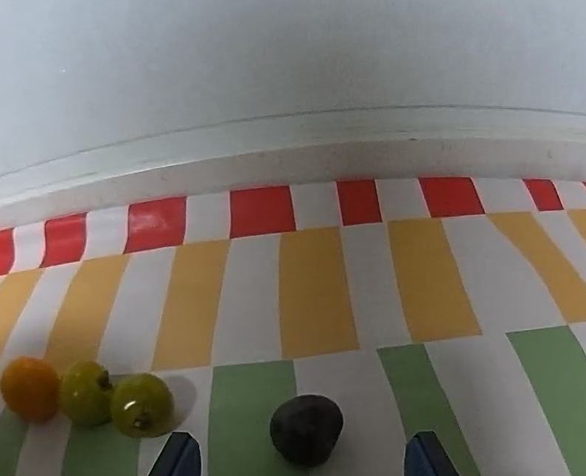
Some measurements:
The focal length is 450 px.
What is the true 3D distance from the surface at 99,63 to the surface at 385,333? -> 10.0 in
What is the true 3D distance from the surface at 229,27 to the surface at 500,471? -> 11.5 in
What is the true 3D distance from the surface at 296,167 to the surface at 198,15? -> 5.0 in
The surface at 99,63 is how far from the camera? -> 10.9 in
